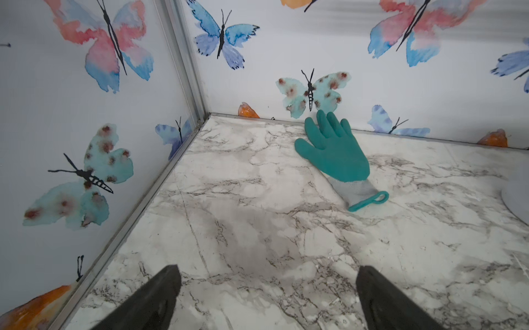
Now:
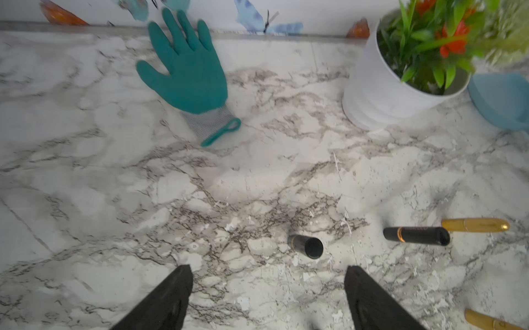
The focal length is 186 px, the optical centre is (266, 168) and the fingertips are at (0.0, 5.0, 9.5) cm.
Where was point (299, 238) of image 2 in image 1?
out of view
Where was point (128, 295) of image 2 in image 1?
out of view
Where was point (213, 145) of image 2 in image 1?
[358, 212]
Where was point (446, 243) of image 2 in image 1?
out of view
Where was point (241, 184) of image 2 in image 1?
[394, 261]
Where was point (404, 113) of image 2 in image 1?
out of view
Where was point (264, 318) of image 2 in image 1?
out of view
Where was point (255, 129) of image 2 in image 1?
[400, 207]
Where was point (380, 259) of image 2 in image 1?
out of view
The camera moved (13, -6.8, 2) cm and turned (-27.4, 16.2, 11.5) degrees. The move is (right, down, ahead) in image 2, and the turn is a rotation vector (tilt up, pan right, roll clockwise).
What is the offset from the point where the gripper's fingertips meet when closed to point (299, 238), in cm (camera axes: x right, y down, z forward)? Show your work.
Same point in image 1: out of view, so can't triangulate
Depth by eye ≈ 21.4 cm
Right of the camera ≈ 3.8 cm
Down from the camera ≈ 7.6 cm
From the fingertips = (right, down, depth) − fingertips = (3.8, 7.6, 21.4) − (0.0, 5.0, 9.5) = (3.8, 2.6, 11.9) cm
Would the fingertips close on that exact spot? no
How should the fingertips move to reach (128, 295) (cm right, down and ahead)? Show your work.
Same point in image 1: out of view, so can't triangulate
Depth by eye ≈ 22.0 cm
Right of the camera ≈ -16.5 cm
Down from the camera ≈ 14.2 cm
From the fingertips = (right, down, depth) − fingertips = (-16.5, 14.2, 22.0) − (0.0, 5.0, 9.5) = (-16.5, 9.2, 12.5) cm
Would the fingertips close on that exact spot? no
